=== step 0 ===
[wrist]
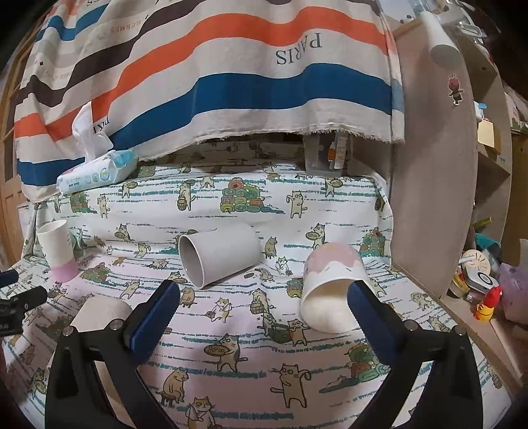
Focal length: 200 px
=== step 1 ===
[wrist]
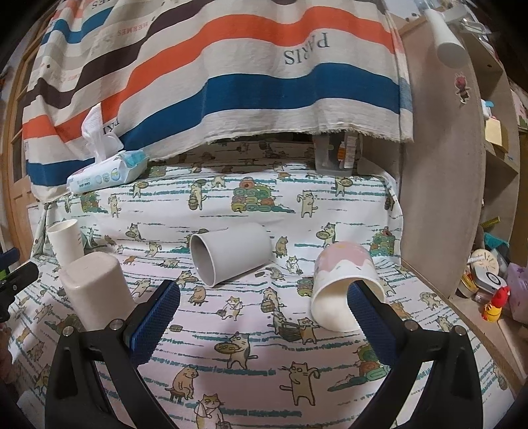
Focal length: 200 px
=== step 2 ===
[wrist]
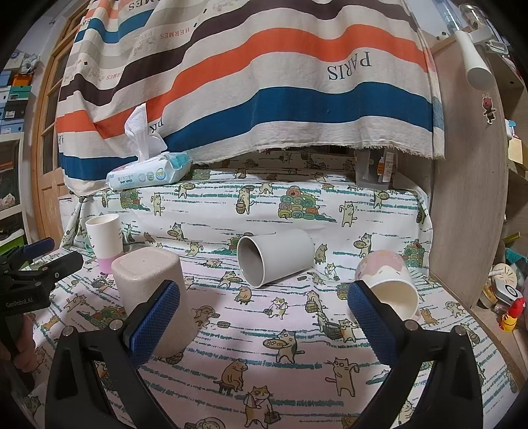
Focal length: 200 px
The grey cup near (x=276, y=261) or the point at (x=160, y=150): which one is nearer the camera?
the grey cup near (x=276, y=261)
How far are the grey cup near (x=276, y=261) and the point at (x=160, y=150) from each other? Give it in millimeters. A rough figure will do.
397mm
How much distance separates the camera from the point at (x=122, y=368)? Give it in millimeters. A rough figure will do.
40mm
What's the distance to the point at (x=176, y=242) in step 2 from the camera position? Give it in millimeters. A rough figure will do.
429mm
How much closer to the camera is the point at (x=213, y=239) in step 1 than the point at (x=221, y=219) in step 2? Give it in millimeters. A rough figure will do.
113mm
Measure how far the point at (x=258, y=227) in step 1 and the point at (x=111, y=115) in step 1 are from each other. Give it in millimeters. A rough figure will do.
482mm
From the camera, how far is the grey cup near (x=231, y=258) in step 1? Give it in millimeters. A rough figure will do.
274mm
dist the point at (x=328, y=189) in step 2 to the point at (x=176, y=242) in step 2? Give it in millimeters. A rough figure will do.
340mm
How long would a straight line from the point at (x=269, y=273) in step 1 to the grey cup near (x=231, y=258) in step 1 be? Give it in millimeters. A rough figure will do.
78mm
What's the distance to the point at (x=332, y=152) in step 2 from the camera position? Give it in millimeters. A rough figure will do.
496mm
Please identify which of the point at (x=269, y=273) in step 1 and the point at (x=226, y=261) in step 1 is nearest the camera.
the point at (x=226, y=261) in step 1
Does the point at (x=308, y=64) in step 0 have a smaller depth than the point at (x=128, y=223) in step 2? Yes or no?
yes
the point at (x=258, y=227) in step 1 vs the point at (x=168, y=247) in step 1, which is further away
the point at (x=168, y=247) in step 1
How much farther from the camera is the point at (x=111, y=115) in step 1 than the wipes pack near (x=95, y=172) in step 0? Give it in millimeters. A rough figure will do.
57mm
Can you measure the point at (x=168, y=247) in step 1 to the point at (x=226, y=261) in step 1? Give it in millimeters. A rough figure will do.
191mm
